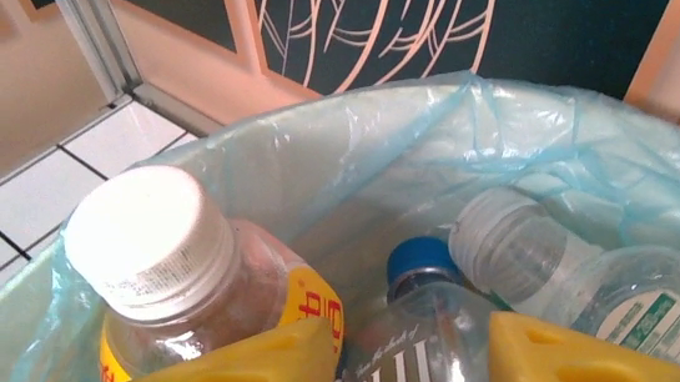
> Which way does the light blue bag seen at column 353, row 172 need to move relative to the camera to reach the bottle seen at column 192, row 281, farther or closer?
Closer.
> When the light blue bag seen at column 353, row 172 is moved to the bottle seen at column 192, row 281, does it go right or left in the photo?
Left.
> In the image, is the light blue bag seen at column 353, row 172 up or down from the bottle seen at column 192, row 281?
Up.
